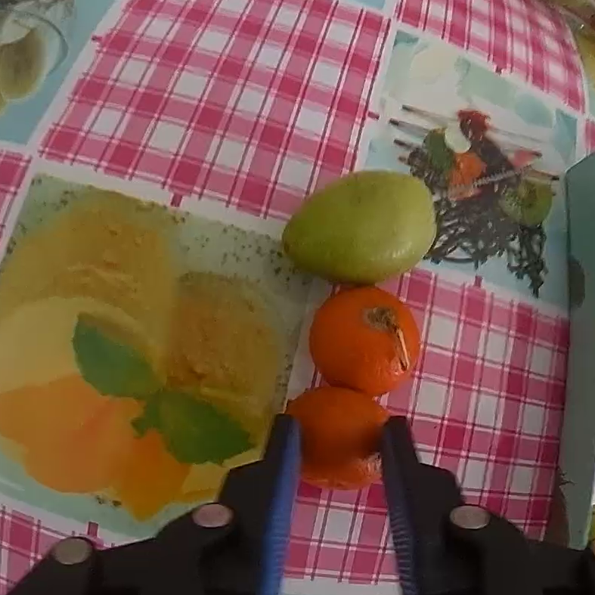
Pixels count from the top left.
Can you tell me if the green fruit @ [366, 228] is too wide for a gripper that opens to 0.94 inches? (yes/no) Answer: yes
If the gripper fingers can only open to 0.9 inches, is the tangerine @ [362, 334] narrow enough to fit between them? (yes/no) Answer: no
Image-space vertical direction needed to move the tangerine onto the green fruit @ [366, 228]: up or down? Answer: up
